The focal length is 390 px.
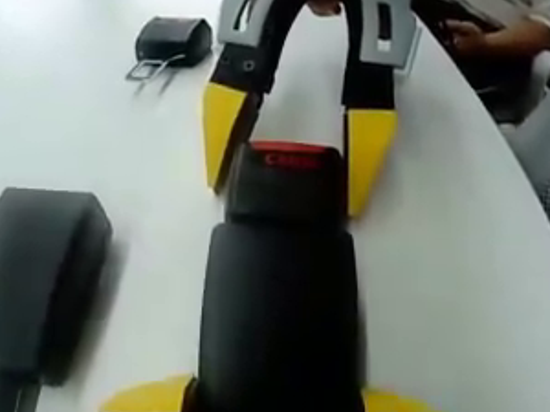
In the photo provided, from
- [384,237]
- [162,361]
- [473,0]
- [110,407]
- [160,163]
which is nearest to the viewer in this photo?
[110,407]

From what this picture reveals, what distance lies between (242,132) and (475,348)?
0.483 ft

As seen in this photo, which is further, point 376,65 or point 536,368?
point 376,65

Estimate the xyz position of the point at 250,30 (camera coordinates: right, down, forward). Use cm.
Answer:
(-1.2, -8.8, 18.1)

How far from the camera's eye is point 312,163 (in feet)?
0.53

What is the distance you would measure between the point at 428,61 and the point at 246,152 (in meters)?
0.24

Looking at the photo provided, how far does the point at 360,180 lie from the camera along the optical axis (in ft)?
0.56

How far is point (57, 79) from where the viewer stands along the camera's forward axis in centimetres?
25.6

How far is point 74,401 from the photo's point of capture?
0.11 m

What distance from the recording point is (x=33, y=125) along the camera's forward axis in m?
0.22

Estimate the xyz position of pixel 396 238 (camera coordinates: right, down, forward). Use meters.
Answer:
(0.057, 0.015, 0.175)

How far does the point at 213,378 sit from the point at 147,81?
21.7 centimetres

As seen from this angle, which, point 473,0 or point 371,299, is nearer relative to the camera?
point 371,299

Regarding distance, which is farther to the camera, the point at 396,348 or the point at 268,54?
the point at 268,54

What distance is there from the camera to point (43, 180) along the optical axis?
0.18 meters

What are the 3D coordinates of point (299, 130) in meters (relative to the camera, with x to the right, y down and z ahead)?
(0.015, -0.044, 0.224)

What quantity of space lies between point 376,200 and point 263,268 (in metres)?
0.09

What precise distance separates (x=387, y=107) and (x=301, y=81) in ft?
0.36

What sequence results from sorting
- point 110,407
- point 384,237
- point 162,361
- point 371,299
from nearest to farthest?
point 110,407
point 162,361
point 371,299
point 384,237

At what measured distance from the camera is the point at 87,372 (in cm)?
12.1

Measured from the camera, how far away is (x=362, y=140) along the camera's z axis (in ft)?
0.56

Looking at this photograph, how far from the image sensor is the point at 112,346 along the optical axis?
0.425ft
